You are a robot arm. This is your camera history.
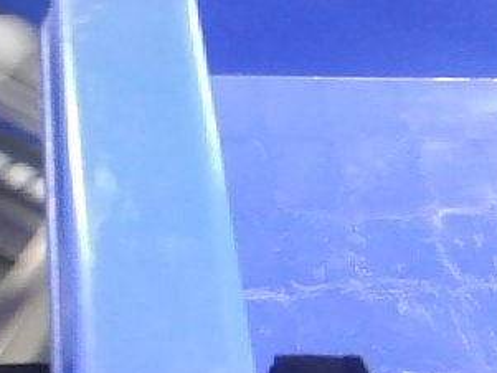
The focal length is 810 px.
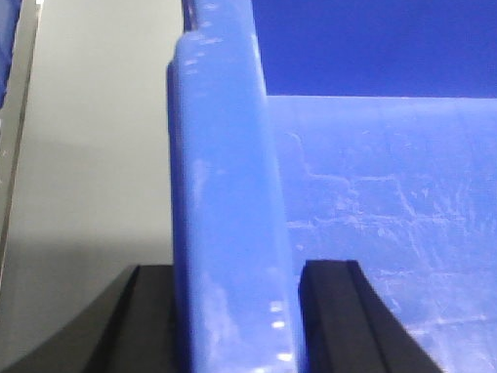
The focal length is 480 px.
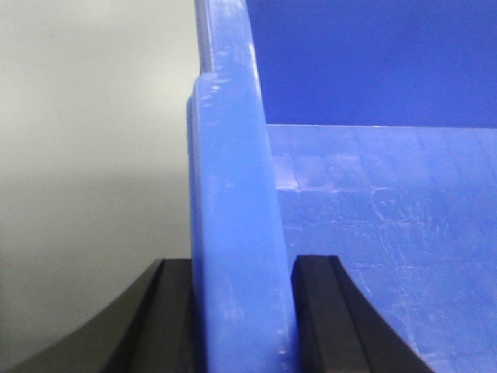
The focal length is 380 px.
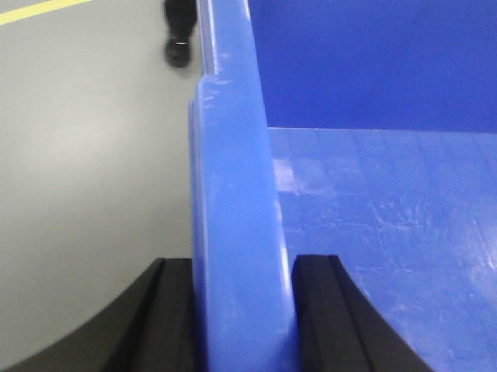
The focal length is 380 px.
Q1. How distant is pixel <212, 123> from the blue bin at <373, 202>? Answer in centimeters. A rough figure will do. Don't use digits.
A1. Twenty-four centimetres

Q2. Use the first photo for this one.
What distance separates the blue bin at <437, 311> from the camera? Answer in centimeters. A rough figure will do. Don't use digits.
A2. Thirty-one centimetres

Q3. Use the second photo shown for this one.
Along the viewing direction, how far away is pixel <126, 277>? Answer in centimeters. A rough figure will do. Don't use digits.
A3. Ten centimetres

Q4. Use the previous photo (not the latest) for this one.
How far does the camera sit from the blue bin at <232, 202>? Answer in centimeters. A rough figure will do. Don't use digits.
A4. Nine centimetres

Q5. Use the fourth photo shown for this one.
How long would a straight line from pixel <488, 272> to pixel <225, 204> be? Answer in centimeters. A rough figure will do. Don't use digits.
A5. Twenty-eight centimetres

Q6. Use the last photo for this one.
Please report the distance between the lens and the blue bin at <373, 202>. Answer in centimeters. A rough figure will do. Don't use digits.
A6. Thirty centimetres

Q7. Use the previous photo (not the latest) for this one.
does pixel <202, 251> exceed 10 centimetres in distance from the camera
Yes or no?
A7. No

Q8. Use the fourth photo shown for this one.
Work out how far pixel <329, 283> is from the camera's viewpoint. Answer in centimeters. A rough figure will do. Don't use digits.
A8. Nine centimetres

